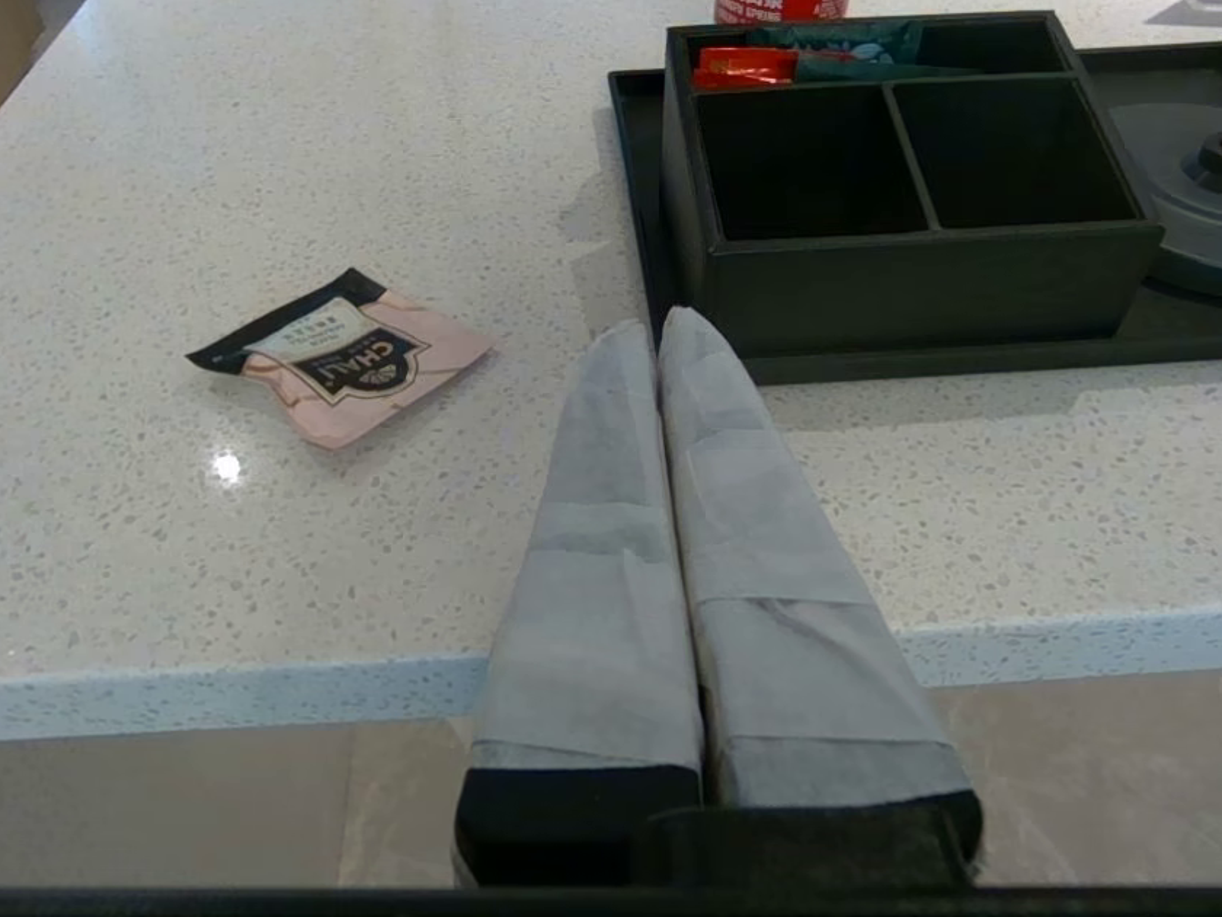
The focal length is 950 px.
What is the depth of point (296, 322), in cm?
39.4
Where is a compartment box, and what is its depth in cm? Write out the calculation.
Location: (905, 213)
Opposite edges: (906, 80), (917, 345)
Size in the image = √((917 - 906)² + (345 - 80)²) = 265 px
Real size ≈ 9.9 cm
Depth = focal length · real size / size in the image = 950 · 9.9 / 265 = 35.5 cm
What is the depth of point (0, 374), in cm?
38.8
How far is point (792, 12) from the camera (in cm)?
40.7
